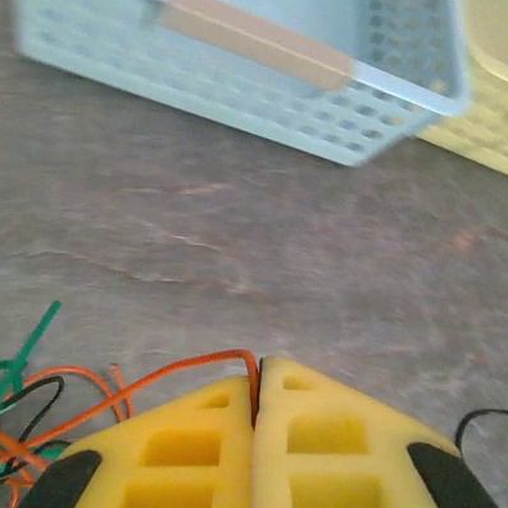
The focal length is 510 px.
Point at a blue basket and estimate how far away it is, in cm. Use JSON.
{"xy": [230, 98], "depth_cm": 24.7}
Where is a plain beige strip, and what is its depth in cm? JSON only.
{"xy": [255, 36], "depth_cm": 19.3}
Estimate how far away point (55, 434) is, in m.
0.185
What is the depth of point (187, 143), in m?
0.262
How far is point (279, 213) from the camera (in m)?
0.268
